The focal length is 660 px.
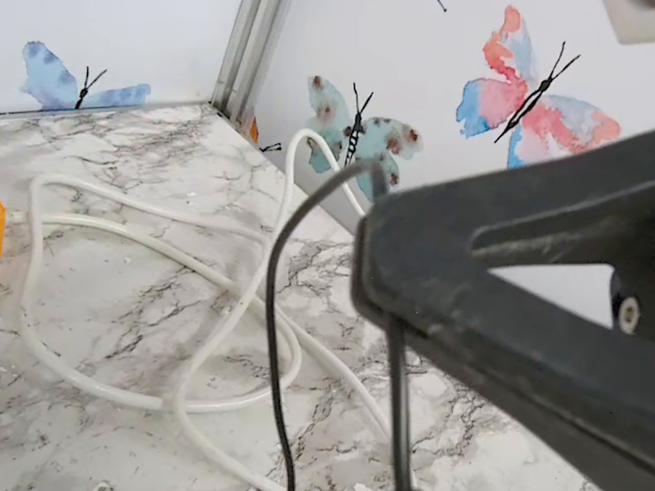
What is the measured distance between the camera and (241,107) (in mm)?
780

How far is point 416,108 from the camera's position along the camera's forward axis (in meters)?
0.67

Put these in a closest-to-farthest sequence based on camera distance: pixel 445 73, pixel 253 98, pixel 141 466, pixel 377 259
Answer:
pixel 377 259 → pixel 141 466 → pixel 445 73 → pixel 253 98

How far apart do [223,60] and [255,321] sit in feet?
1.16

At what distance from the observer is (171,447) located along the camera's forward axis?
39.3 cm

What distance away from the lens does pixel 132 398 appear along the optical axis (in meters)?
0.40

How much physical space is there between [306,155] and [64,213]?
1.040 feet

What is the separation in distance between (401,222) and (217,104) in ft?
2.37

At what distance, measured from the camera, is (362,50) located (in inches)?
27.05

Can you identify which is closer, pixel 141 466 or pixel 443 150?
pixel 141 466

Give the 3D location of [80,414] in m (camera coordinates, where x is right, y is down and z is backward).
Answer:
(-0.135, 0.089, -0.387)

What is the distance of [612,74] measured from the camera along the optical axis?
547 mm

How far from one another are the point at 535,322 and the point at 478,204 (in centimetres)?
1.8

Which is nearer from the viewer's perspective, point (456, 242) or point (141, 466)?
point (456, 242)

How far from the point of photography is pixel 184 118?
0.69 m

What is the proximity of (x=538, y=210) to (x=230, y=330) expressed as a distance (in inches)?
16.29

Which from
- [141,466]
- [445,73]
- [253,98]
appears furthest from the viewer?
[253,98]

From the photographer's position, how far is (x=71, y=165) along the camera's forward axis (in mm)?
559

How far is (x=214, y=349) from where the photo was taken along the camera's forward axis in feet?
1.42

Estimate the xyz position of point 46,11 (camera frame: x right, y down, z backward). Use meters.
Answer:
(-0.225, -0.178, -0.579)

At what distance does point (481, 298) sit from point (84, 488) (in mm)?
327

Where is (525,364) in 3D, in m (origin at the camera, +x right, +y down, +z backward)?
(0.025, 0.014, -0.079)
